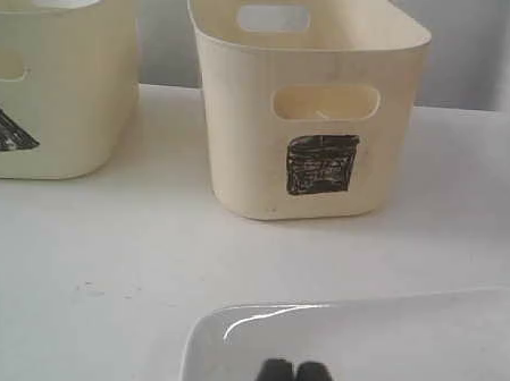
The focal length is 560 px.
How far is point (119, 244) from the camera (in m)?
0.448
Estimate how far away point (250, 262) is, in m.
0.435
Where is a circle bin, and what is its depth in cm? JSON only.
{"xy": [309, 104], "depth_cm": 58.8}
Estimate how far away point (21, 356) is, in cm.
34.8
